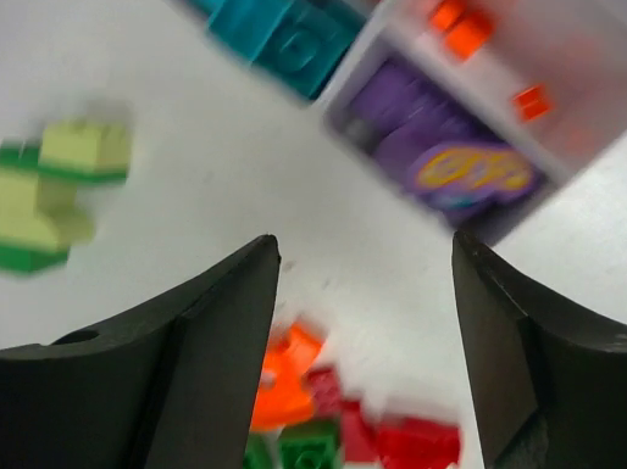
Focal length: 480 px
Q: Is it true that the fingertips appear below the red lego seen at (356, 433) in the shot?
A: no
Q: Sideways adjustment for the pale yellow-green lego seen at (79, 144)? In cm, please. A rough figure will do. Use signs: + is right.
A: -16
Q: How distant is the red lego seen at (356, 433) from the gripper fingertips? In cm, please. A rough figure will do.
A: 18
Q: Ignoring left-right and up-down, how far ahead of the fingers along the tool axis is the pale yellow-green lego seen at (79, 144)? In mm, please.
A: 98
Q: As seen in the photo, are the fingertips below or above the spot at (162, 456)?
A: above
